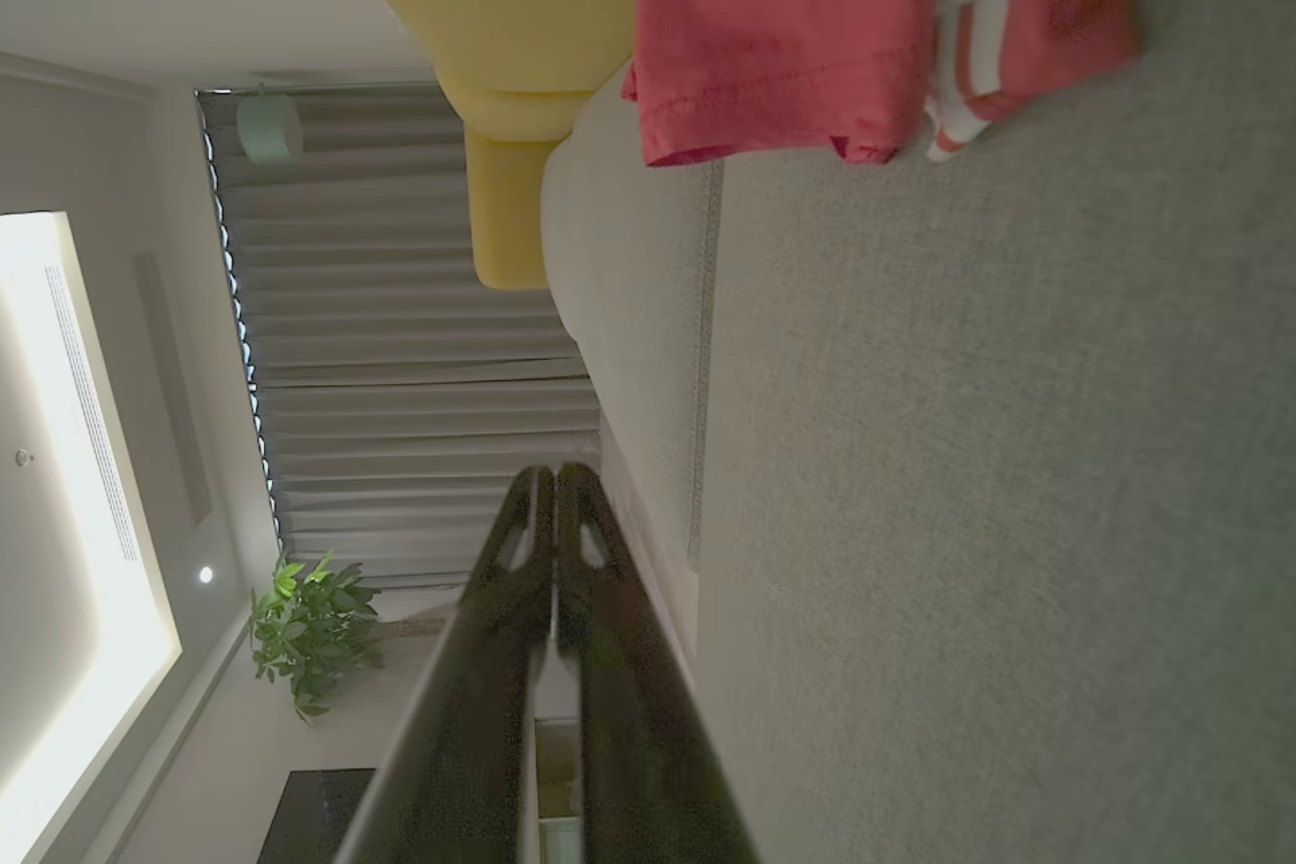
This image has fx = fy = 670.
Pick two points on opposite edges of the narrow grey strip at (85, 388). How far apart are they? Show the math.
Real size: about 138.6 cm
Edges: (52, 267), (132, 560)
Size in the image = sqrt((132 - 52)^2 + (560 - 267)^2) = 304 px
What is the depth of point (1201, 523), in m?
0.10
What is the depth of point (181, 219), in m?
3.39
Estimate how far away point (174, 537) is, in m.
3.49
